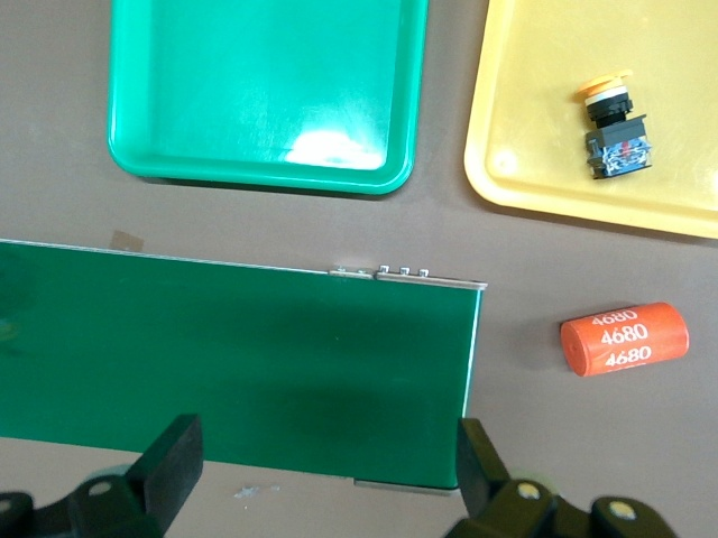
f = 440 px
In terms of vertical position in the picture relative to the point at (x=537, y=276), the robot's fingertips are further down.
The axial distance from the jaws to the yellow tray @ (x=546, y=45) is 21.8 cm.
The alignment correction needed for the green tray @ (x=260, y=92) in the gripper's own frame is 7.4 cm left and 18.8 cm up.
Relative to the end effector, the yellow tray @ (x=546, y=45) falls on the right.
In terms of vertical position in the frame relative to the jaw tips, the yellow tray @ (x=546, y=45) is further up.
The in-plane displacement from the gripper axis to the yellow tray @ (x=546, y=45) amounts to 16.6 cm right and 22.3 cm up.
